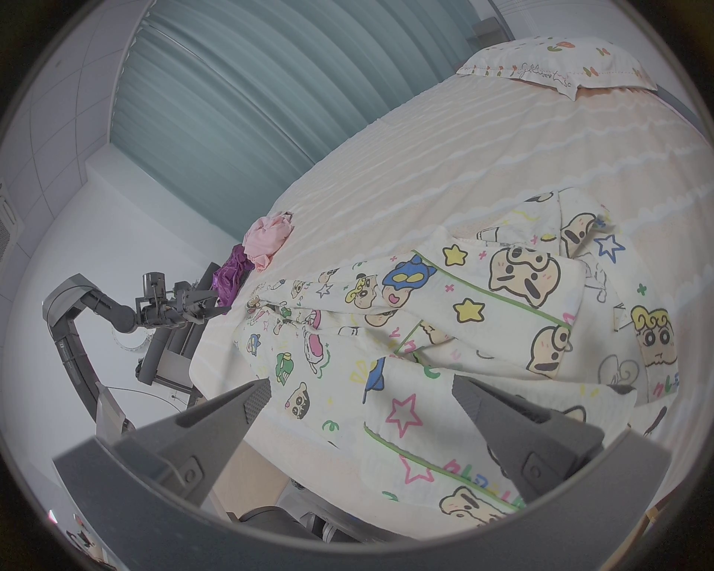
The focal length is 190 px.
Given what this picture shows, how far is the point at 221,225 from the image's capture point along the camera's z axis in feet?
6.988

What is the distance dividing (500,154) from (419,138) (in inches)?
10.04

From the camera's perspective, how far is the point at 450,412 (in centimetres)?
8.6

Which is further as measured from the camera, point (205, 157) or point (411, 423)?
point (205, 157)

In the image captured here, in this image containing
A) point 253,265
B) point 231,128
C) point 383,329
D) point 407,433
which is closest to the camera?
point 407,433

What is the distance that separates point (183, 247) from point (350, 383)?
2762mm

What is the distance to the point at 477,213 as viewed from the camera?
18.2 centimetres

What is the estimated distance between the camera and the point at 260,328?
328mm

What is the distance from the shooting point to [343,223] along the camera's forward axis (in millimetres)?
373

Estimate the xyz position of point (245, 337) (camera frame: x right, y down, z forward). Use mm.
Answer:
(-224, 104, 348)

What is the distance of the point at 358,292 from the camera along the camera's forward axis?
0.206 meters

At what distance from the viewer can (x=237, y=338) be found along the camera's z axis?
366 mm

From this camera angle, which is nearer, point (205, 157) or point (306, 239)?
point (306, 239)

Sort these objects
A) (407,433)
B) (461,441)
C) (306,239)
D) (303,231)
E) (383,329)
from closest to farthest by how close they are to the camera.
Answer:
(461,441)
(407,433)
(383,329)
(306,239)
(303,231)

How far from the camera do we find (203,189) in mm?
1678

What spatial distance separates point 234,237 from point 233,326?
2.371m

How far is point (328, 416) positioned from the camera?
16.0 cm

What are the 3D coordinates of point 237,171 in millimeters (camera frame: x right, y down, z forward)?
(-1175, -1128, 1528)

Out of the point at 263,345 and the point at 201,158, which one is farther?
the point at 201,158

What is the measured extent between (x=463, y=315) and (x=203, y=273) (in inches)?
109.38

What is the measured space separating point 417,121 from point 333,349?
672 millimetres

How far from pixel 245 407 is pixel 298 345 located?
174mm

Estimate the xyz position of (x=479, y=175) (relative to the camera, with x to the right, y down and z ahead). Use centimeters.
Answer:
(16.1, -14.5, 20.3)
